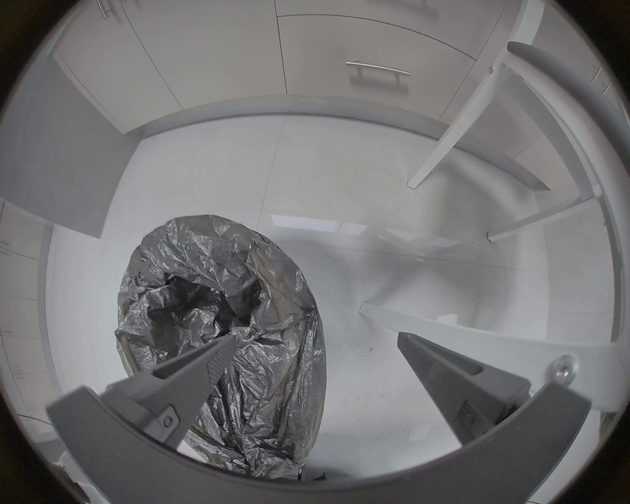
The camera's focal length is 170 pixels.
Guess how far point (365, 383) is from the lens. Measure in centimetres. It's about 33.5 cm away.
What depth does the camera see point (237, 129) at in centimetres? 48.2 cm from the camera.
distance camera point (408, 176)
Measure in centimetres. Maybe 43.9 cm.
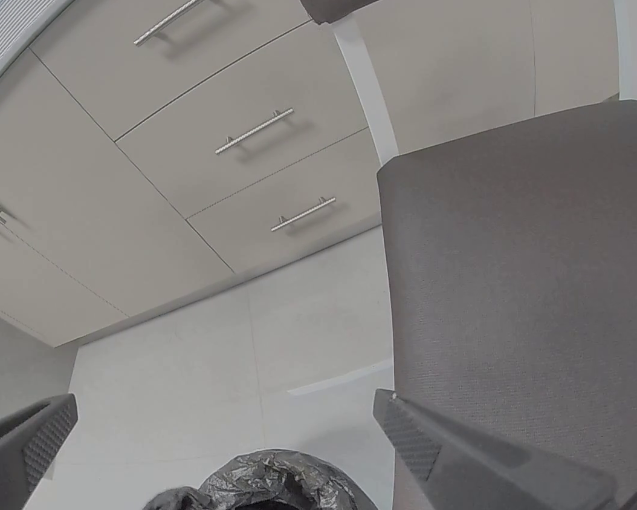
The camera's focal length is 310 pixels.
Guess how far point (438, 52) is from the lens. Measure in centimetres. It's about 50.3 cm away.
What depth does the camera see point (312, 467) at in centimetres? 36.2 cm from the camera.
distance camera point (270, 356)
Measure in centimetres. Maybe 74.6 cm.
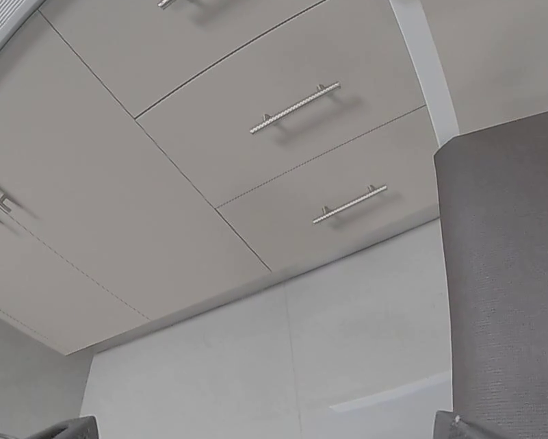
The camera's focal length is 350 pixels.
Guess how far point (208, 357) is from the lens. Measure in centimetres. It's about 87.2 cm away.
What depth does the camera see point (85, 163) at in centimetres? 57.2 cm from the camera.
distance camera point (70, 221)
Measure in centimetres. Maybe 65.5 cm.
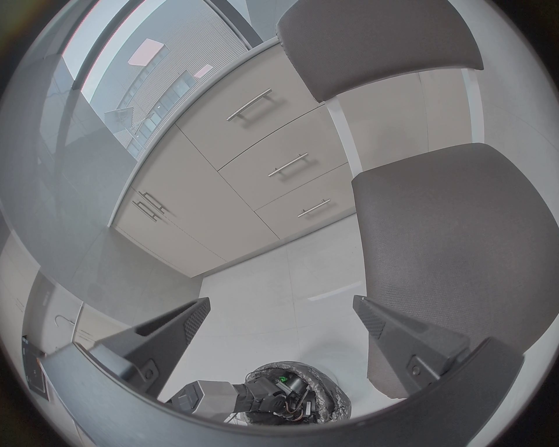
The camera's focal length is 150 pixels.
Guess how far point (282, 308) is from the lens. Measure in centimetres. It's about 64.5 cm away.
What depth does the camera see point (319, 229) at in centimetres? 82.5 cm from the camera.
distance camera point (247, 167)
Measure in centimetres. Maybe 50.1 cm.
